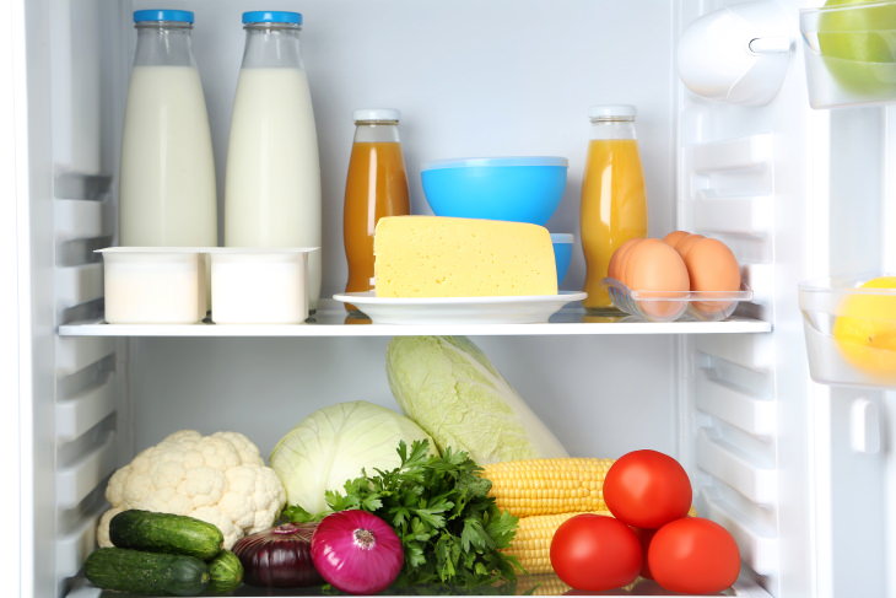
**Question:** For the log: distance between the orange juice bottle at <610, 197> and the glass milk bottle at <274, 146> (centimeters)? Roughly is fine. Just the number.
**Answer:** 30

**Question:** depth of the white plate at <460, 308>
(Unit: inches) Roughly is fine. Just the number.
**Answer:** 51

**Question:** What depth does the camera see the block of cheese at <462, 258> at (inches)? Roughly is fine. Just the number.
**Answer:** 52

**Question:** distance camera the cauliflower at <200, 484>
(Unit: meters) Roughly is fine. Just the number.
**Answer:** 1.35

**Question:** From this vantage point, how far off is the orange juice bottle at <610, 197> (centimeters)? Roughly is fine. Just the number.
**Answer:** 145

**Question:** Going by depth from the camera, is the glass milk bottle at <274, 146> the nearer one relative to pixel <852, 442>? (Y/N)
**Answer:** N

